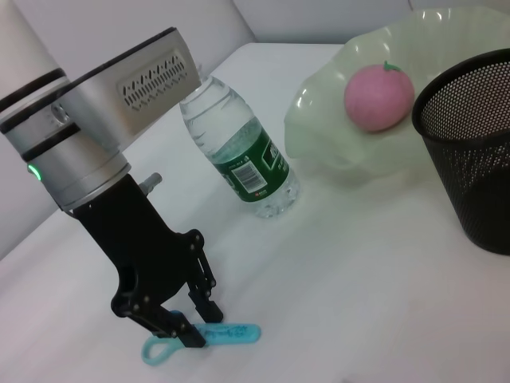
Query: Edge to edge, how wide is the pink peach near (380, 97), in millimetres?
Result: 65 millimetres.
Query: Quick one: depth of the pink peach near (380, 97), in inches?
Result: 17.5 inches.
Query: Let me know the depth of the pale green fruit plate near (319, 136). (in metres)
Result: 0.490 metres.
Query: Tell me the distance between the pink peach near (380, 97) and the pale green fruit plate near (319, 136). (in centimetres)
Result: 7.4 centimetres.
